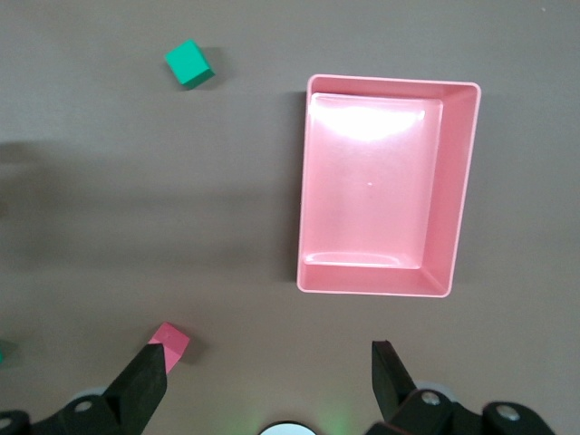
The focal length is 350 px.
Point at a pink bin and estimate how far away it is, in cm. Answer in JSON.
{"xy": [458, 195], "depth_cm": 52.9}
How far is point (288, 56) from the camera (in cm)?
56.3
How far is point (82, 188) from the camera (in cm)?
61.1
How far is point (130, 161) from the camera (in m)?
0.601
